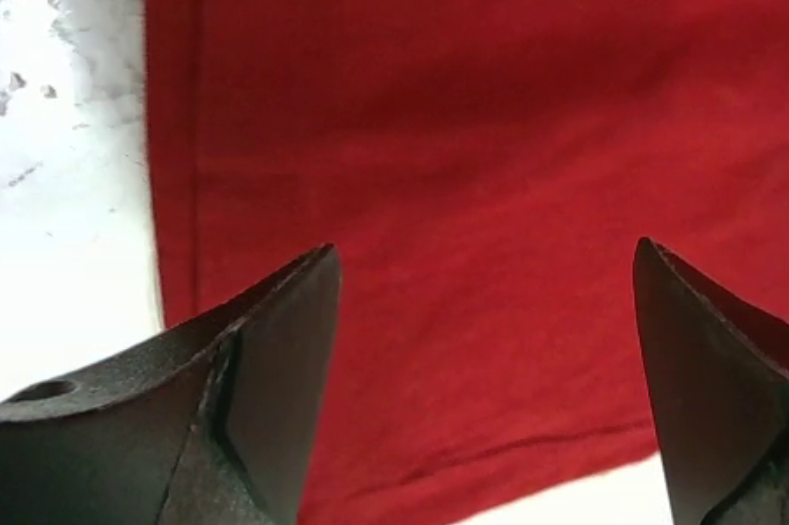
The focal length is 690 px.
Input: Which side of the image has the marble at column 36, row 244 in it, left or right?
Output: left
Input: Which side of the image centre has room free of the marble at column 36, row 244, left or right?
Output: right
